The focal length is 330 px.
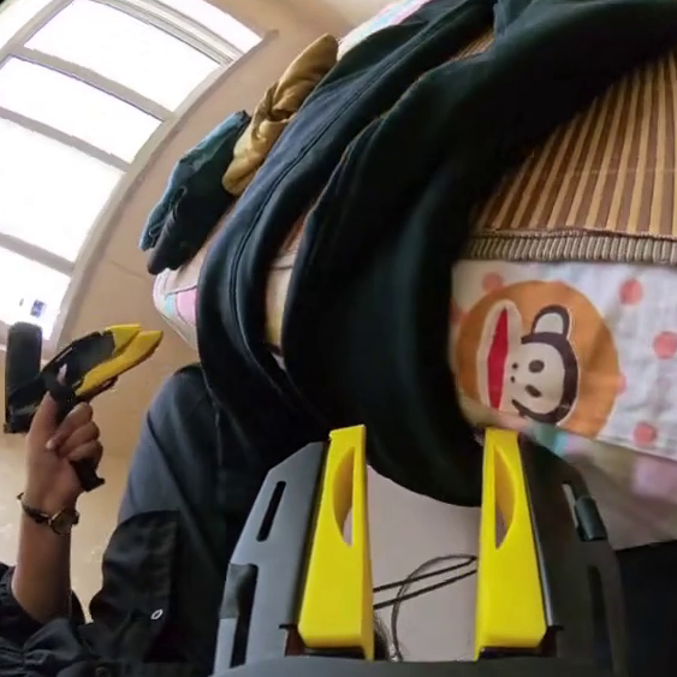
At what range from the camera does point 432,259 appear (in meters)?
0.136

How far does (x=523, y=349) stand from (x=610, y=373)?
0.033 metres

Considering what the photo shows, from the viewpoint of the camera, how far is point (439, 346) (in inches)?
5.52

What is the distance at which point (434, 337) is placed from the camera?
0.458 feet

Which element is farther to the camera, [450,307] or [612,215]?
[450,307]

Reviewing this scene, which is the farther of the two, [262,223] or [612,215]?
[262,223]

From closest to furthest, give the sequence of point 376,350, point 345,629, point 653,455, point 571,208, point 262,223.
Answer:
1. point 345,629
2. point 653,455
3. point 571,208
4. point 376,350
5. point 262,223

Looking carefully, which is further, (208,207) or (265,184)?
(208,207)

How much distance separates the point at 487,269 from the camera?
0.410 ft

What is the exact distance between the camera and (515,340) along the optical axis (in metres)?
0.114

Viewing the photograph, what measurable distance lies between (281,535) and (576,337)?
108mm

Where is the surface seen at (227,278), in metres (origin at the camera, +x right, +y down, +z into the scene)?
(-0.092, -0.053, 0.283)

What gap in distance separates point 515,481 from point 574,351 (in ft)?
0.167

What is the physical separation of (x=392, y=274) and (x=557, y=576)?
0.421ft

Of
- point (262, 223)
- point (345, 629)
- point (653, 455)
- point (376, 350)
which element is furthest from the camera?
point (262, 223)

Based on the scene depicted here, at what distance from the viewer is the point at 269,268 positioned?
0.256 m

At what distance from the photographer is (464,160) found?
5.26 inches

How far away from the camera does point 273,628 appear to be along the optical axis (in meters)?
0.050

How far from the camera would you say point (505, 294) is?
4.63 inches

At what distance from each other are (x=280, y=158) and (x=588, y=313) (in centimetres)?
30.0

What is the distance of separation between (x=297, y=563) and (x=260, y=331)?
215 millimetres

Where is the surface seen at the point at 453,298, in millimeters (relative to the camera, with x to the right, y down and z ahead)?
(47, -18, 138)

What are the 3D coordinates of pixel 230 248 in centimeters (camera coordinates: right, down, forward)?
(-9.3, -8.0, 29.0)
